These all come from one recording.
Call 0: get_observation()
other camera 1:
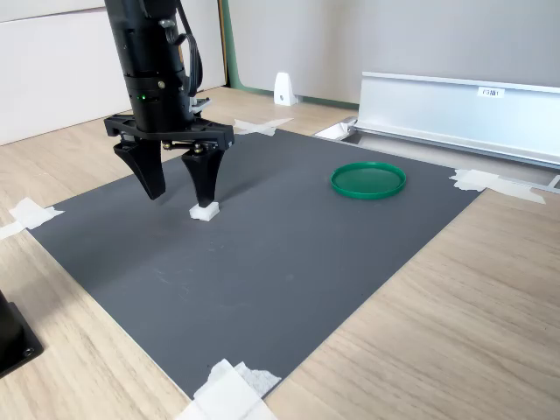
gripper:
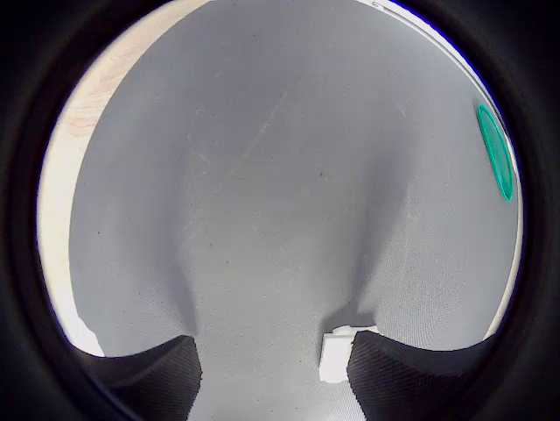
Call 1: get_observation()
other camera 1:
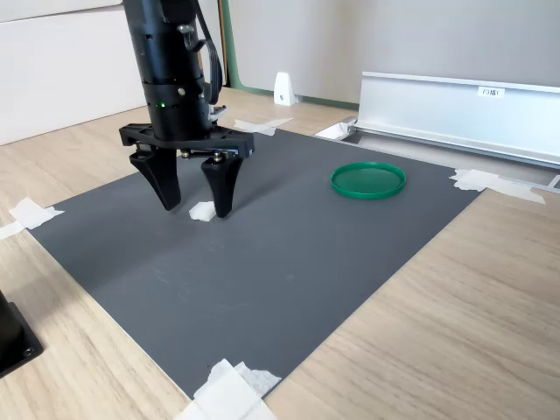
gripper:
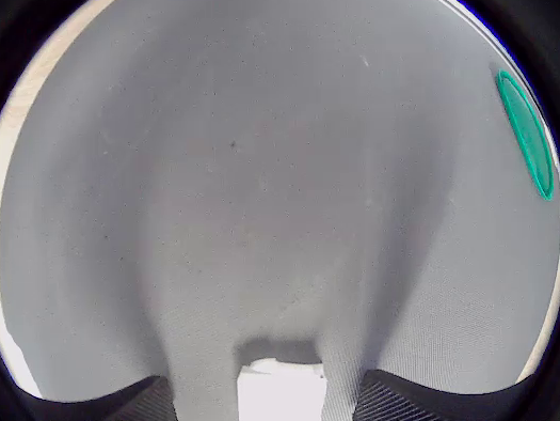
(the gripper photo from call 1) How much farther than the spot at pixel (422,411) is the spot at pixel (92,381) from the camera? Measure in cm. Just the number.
3.4
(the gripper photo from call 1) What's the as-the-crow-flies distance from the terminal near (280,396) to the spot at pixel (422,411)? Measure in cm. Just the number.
4.2
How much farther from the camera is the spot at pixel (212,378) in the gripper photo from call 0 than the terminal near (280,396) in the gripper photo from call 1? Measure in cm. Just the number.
2.2
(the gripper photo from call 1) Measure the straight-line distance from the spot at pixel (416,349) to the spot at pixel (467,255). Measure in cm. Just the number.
3.6
